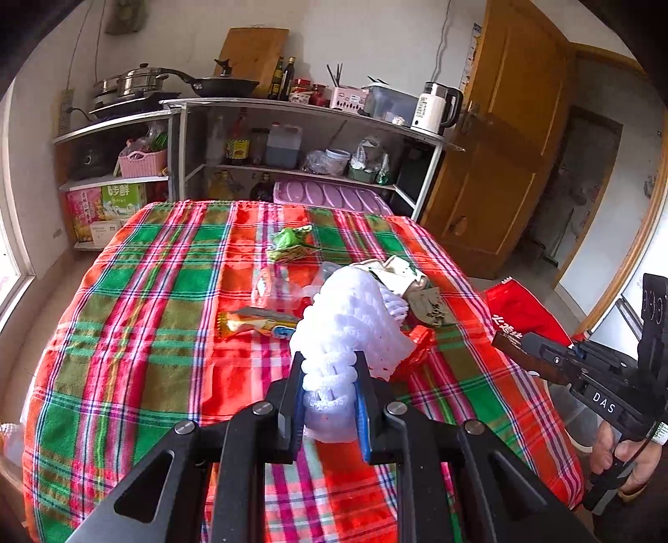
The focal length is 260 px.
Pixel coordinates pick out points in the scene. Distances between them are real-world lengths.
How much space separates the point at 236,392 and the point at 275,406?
12.7cm

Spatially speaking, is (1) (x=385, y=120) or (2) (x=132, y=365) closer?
(2) (x=132, y=365)

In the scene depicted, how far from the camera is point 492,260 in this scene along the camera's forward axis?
4.745ft

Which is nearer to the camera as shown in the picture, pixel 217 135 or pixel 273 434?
pixel 273 434

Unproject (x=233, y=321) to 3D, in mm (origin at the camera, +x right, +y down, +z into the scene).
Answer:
(-82, 24, 203)

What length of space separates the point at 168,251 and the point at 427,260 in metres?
0.406

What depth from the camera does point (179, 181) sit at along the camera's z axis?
807mm

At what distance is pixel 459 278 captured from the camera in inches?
15.59

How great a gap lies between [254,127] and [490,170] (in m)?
1.206

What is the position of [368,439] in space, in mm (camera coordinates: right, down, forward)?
(11, 43, 66)

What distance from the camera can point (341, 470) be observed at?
0.497 ft

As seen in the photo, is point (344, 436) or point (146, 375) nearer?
point (344, 436)

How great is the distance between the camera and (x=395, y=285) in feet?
0.965

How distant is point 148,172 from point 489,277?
2.016 m

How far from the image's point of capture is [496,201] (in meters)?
1.163

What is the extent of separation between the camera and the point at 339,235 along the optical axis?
41.8cm

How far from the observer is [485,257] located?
4.672ft

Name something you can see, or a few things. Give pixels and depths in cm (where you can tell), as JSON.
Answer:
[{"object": "green wrapper", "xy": [290, 242], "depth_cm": 30.2}, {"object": "wooden door", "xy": [501, 138], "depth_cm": 90.6}, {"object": "red-green plaid cloth", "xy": [138, 334], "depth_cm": 19.0}, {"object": "white foam fruit net", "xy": [351, 322]}, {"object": "yellow-orange wrapper", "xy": [255, 324], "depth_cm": 20.3}]
